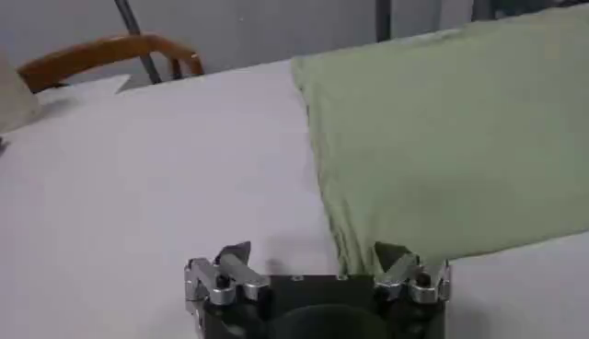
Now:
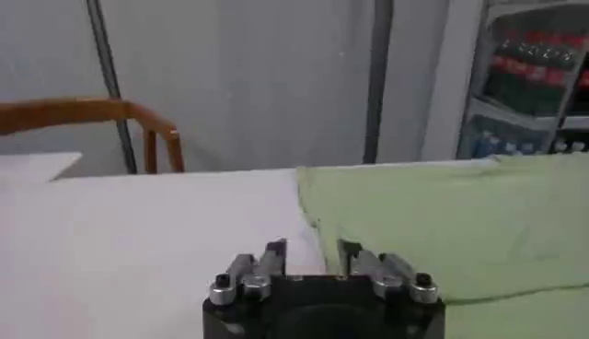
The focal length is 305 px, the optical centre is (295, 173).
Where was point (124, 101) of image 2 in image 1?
[145, 37]
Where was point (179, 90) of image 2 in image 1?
[191, 17]
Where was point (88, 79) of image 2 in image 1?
[109, 20]
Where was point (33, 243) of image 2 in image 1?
[122, 126]
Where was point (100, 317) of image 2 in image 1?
[174, 149]
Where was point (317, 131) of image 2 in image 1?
[329, 38]
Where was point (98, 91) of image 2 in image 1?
[120, 30]
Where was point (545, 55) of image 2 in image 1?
out of view
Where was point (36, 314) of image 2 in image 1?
[140, 152]
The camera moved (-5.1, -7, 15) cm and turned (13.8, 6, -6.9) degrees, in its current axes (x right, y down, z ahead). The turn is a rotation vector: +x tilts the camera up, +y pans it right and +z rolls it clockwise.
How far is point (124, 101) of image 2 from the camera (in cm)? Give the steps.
Match in image 1: (145, 37)
Lens distortion: small
Without the rotation = (145, 37) rotated by (-13.8, -6, 6.9) degrees = (131, 95)
Parallax in x = 131 - 124 = 7 px, too small to triangulate
Depth by eye ~ 107.0 cm
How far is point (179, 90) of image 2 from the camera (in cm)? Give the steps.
Match in image 1: (191, 17)
Lens distortion: small
Without the rotation = (191, 17) rotated by (-13.8, -6, 6.9) degrees = (180, 85)
Parallax in y = 85 - 90 = -5 px, too small to triangulate
Depth by eye ~ 138.1 cm
